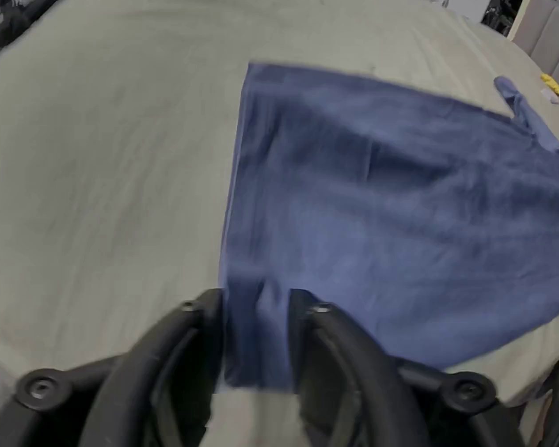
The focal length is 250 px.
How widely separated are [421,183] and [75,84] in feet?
1.331

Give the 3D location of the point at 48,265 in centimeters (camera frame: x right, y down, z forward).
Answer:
(-16.6, 4.0, 13.2)

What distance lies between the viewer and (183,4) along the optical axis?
0.320 m

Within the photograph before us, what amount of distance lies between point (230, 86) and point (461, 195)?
249 mm

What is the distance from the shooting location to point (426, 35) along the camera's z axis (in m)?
0.375

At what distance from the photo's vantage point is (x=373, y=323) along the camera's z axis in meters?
0.153

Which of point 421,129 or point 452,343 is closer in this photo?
point 452,343

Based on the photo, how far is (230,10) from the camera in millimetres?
311

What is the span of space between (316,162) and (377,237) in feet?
0.246

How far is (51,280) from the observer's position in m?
0.128

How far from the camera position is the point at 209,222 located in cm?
16.3

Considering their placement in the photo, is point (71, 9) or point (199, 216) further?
point (71, 9)

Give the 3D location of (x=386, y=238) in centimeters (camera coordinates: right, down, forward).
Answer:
(7.9, 1.3, 17.7)

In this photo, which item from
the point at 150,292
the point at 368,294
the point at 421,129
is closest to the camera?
the point at 150,292

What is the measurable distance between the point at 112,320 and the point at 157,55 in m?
0.296

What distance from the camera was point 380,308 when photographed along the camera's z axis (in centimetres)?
15.7

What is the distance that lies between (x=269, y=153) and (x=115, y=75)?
0.223m

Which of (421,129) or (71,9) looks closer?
(421,129)

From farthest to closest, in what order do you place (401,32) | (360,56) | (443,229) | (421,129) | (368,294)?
1. (401,32)
2. (360,56)
3. (421,129)
4. (443,229)
5. (368,294)

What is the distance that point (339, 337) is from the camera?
0.079m

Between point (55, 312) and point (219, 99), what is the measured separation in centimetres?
22.6

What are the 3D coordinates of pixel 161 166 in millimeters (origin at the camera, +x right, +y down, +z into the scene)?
(-91, -42, 176)

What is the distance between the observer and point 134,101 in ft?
0.667
